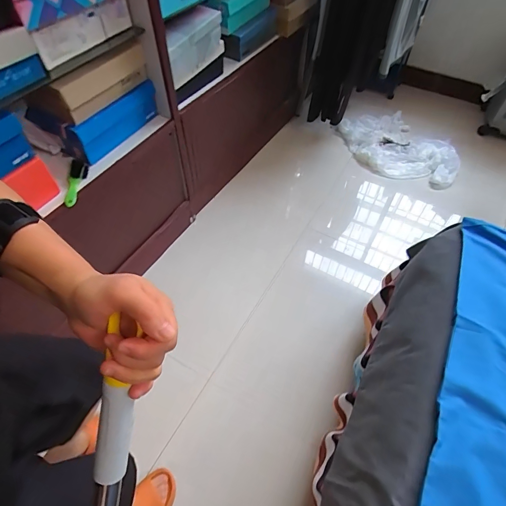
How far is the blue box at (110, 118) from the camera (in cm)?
106.8
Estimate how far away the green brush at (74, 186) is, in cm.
99.2
